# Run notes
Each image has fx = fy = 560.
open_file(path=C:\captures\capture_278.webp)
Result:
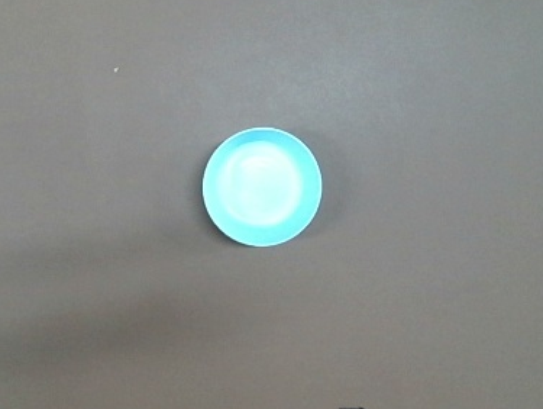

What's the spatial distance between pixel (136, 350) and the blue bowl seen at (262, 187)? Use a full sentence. The Euclidean distance from pixel (136, 350) to the blue bowl seen at (262, 187) measures 0.230 m.
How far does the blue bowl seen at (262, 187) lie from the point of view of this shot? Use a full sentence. The distance between the lens and the blue bowl seen at (262, 187) is 0.595 m.
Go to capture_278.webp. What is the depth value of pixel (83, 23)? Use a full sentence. Pixel (83, 23) has a depth from the camera of 0.573 m.
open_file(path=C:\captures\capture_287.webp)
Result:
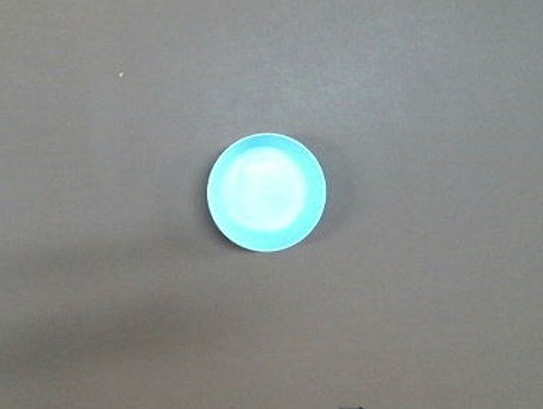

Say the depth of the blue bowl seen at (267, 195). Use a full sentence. The scene depth at the blue bowl seen at (267, 195) is 0.596 m.
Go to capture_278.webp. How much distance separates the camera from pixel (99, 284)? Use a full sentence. The distance between the lens and pixel (99, 284) is 0.603 m.
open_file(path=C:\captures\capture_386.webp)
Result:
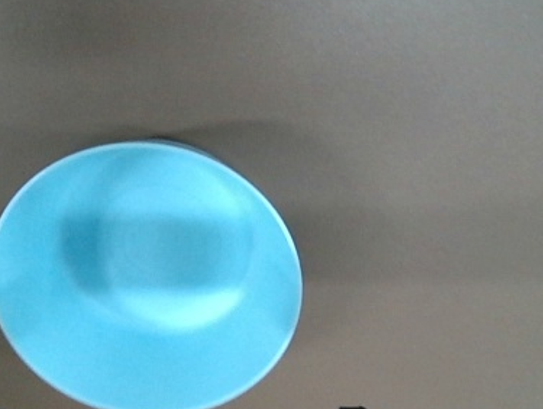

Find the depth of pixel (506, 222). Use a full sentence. The z-distance from the camera to pixel (506, 222) is 0.256 m.
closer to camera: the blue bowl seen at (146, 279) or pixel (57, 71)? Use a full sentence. When the blue bowl seen at (146, 279) and pixel (57, 71) are compared by distance to the camera, the closer is pixel (57, 71).
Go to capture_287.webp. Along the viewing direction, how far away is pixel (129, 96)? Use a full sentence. The depth of pixel (129, 96) is 0.587 m.
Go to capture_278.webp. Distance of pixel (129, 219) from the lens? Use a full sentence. The scene depth at pixel (129, 219) is 0.598 m.
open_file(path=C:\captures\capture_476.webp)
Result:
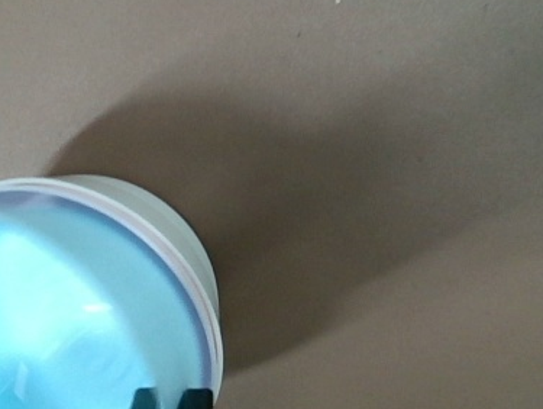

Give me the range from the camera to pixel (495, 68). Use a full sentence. The estimated depth of pixel (495, 68) from the camera is 0.186 m.
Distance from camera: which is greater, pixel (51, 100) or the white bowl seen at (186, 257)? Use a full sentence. Of pixel (51, 100) and the white bowl seen at (186, 257), the more remote from the camera is pixel (51, 100).
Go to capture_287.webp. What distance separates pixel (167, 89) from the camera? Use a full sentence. In camera coordinates, pixel (167, 89) has a depth of 0.590 m.
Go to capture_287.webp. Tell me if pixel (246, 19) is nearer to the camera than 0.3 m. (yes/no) No
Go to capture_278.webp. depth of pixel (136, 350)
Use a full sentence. Pixel (136, 350) is at a depth of 0.614 m.
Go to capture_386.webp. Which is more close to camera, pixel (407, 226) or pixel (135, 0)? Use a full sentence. The nearer to the camera, of pixel (407, 226) and pixel (135, 0), is pixel (135, 0).
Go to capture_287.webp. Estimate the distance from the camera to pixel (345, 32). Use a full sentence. The depth of pixel (345, 32) is 0.599 m.
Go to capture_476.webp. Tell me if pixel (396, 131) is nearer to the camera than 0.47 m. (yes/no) Yes
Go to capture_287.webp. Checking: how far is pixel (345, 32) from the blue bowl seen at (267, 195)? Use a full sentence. Going straight from pixel (345, 32) to the blue bowl seen at (267, 195) covers 0.188 m.
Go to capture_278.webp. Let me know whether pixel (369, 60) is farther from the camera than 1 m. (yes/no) No
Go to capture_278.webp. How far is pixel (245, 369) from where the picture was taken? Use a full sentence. The image puts pixel (245, 369) at a depth of 0.626 m.
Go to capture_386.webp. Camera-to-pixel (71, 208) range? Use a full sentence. Pixel (71, 208) has a depth from the camera of 0.234 m.
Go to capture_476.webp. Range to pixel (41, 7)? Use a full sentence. The estimated depth of pixel (41, 7) from the camera is 0.197 m.
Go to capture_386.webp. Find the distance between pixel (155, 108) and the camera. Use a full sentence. Pixel (155, 108) appears at a camera distance of 0.225 m.
